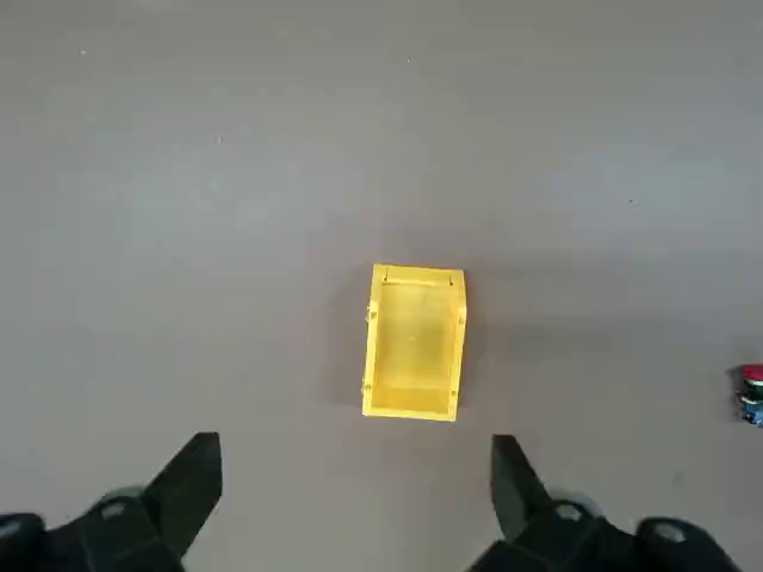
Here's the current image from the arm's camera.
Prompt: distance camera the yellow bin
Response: Close to 61.0 cm.

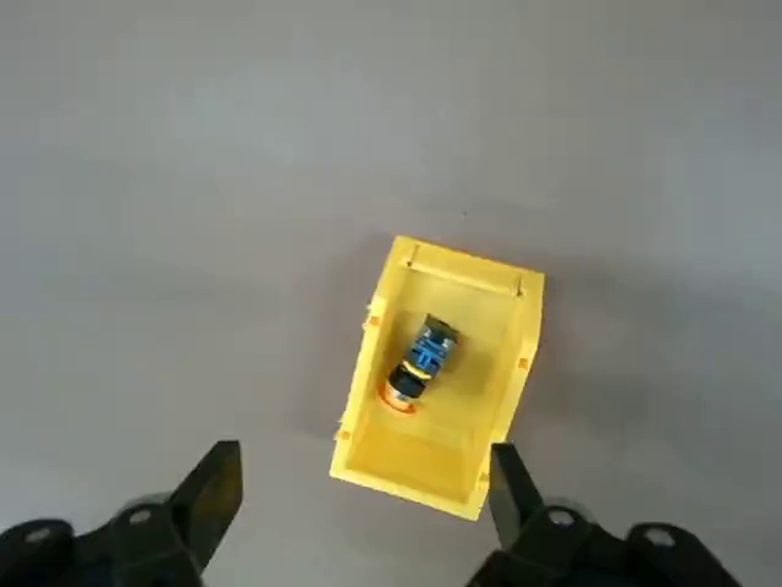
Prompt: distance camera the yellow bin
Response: Close to 38.8 cm.

